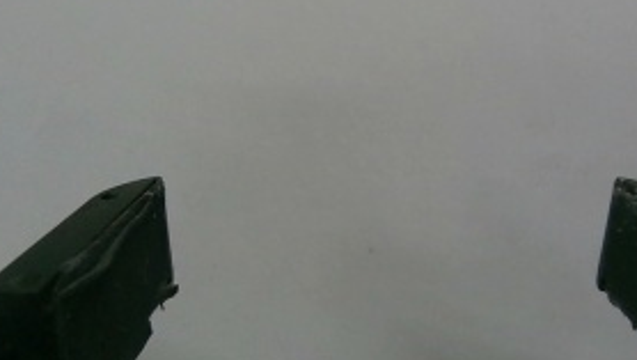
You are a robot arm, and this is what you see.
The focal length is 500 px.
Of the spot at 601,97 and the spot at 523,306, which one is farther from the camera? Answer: the spot at 601,97
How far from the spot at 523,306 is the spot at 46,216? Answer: 15.1 centimeters
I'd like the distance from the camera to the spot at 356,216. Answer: 15.9 centimeters
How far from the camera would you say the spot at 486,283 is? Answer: 14.5 centimeters
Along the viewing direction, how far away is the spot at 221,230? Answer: 15.9 centimeters
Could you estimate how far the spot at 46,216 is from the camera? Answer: 16.6 centimeters
